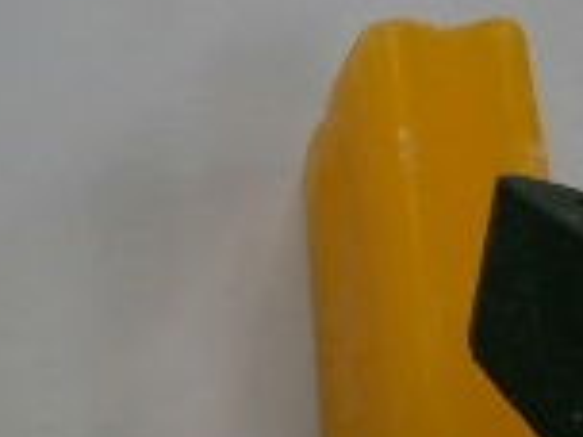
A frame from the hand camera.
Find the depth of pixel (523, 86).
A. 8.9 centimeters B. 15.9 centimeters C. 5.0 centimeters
B. 15.9 centimeters
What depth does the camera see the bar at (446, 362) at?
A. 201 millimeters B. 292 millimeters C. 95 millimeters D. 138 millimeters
D. 138 millimeters
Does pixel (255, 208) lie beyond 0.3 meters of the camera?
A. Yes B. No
B. No
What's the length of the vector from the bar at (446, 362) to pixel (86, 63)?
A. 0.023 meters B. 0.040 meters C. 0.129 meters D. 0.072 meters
C. 0.129 meters
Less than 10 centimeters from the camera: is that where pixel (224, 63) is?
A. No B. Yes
A. No
